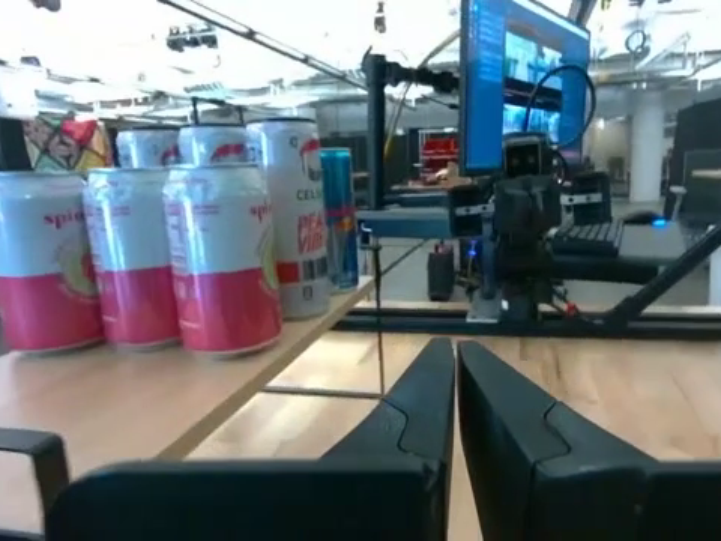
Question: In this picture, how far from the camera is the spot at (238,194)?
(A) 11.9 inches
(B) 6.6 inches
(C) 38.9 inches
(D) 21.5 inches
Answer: A

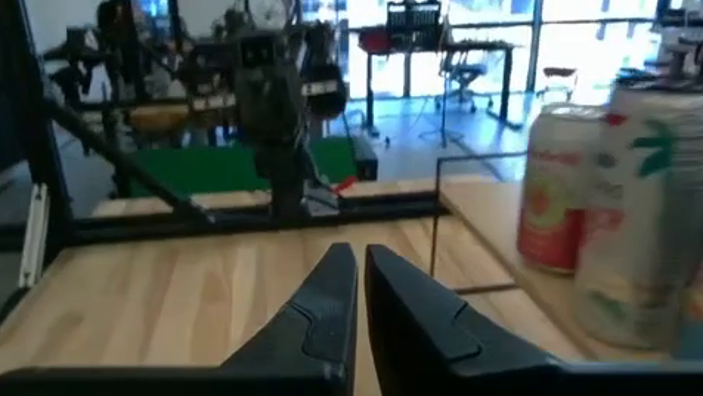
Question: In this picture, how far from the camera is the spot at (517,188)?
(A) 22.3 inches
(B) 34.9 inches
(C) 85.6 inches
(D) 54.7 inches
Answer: A

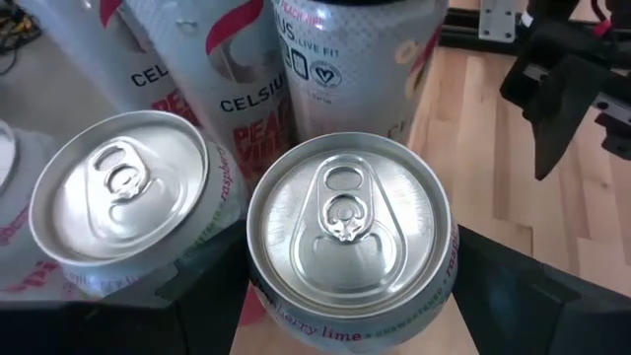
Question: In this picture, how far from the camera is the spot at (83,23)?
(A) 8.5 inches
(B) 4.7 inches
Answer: B

